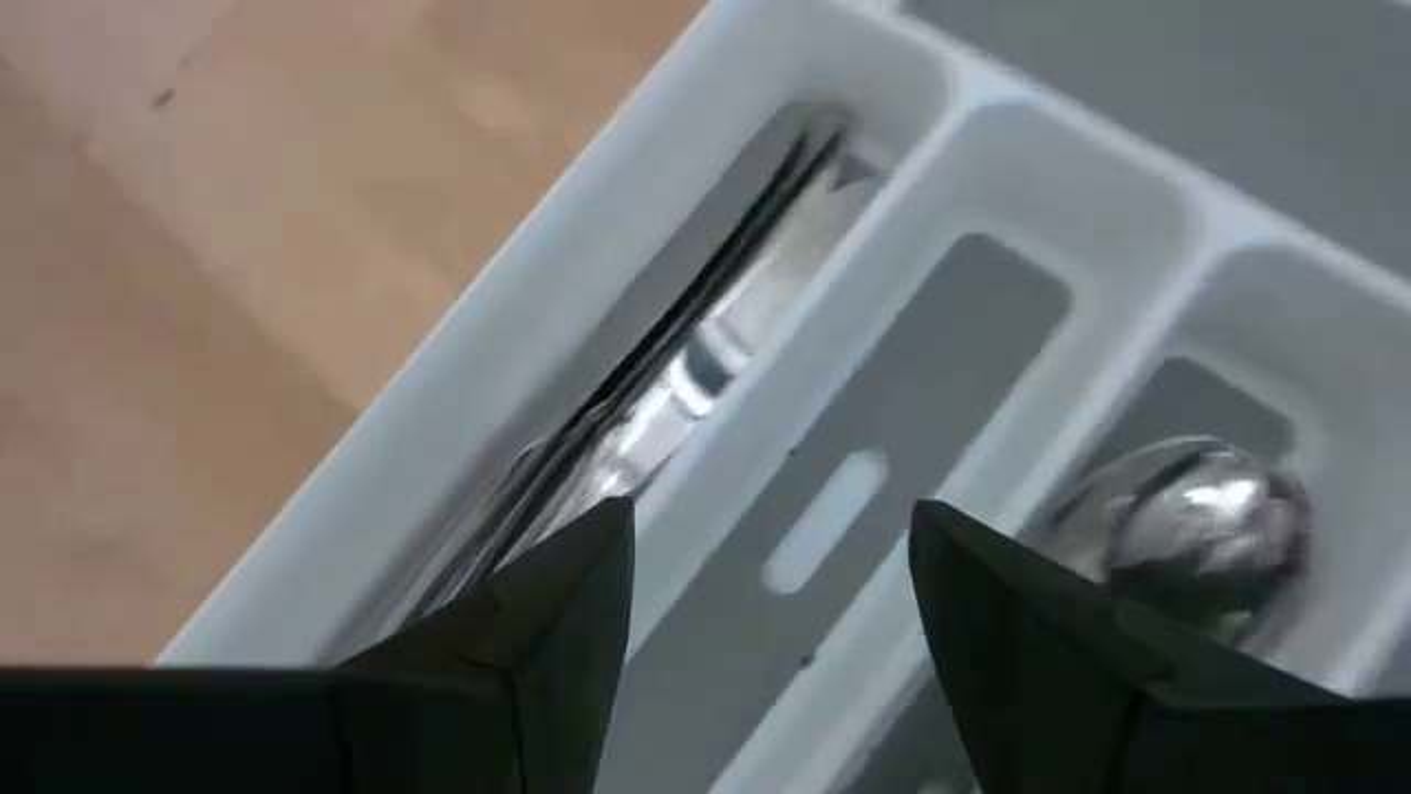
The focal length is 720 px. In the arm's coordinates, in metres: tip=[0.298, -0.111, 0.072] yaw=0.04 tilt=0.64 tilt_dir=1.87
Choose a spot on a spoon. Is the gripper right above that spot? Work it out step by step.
Spoon: at (1180, 508)
Spot straight below the gripper: (807, 549)
Error right in the image ≈ 0.075 m
Error up in the image ≈ 0.006 m
Image right, in the arm's axes = (cos(yaw), sin(yaw)) = (cos(0.04), sin(0.04)) = (0.999, 0.040)
Image up, in the arm's axes = (-sin(yaw), cos(yaw)) = (-0.040, 0.999)
Move = error right * image right + error up * image up = 0.075 * (0.999, 0.040) + 0.006 * (-0.040, 0.999) = (0.075, 0.009) m
New position = tip + move = (0.298, -0.111) + (0.075, 0.009) = (0.373, -0.102) m
Length of the move = sqrt(0.075^2 + 0.009^2) = 0.076 m
Lined up (within 0.02 m)? 0.076 >= 0.02, so no
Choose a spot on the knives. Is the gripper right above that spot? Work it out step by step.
Knives: at (662, 398)
Spot straight below the gripper: (807, 549)
Error right in the image ≈ -0.035 m
Error up in the image ≈ 0.039 m
Image right, in the arm's axes = (cos(yaw), sin(yaw)) = (cos(0.04), sin(0.04)) = (0.999, 0.040)
Image up, in the arm's axes = (-sin(yaw), cos(yaw)) = (-0.040, 0.999)
Move = error right * image right + error up * image up = -0.035 * (0.999, 0.040) + 0.039 * (-0.040, 0.999) = (-0.037, 0.038) m
New position = tip + move = (0.298, -0.111) + (-0.037, 0.038) = (0.261, -0.073) m
Length of the move = sqrt((-0.037)^2 + 0.038^2) = 0.053 m
Lined up (within 0.02 m)? 0.053 >= 0.02, so no
